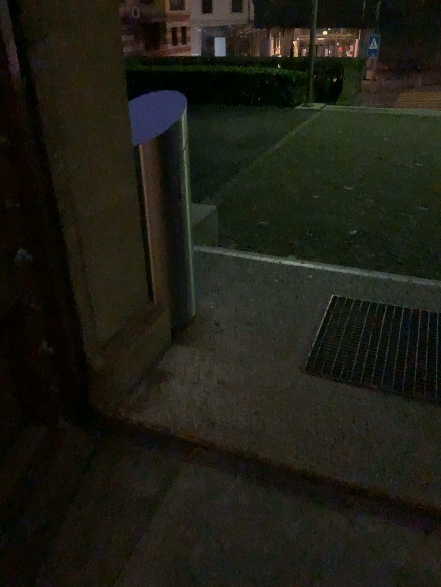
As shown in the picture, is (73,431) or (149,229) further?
(149,229)

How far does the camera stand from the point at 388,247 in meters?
4.20

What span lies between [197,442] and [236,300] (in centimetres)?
104

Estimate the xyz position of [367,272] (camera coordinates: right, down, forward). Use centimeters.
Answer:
(86, -8, 285)

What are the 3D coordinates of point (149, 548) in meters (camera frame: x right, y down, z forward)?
(-0.20, 0.74, 1.39)

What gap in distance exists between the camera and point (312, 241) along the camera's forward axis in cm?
437

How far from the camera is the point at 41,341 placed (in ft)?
4.60

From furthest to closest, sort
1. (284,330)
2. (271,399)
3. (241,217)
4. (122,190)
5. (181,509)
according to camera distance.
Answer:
1. (241,217)
2. (284,330)
3. (271,399)
4. (122,190)
5. (181,509)

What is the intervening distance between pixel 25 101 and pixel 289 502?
4.51 ft

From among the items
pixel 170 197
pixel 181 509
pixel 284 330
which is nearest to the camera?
pixel 181 509

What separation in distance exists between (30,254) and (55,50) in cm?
56

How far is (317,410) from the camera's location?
184 cm

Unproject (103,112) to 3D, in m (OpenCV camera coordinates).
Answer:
(-0.37, -0.56, 1.58)

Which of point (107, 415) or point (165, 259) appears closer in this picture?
point (107, 415)

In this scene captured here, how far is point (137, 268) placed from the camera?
2.00m

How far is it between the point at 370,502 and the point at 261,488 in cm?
33

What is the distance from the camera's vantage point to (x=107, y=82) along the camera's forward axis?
158 centimetres

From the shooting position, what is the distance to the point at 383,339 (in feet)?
7.40

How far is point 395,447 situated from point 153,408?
2.88ft

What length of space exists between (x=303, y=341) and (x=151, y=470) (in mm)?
966

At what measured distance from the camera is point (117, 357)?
1846mm

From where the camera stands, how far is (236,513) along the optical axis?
1.49m

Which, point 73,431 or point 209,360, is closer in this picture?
point 73,431
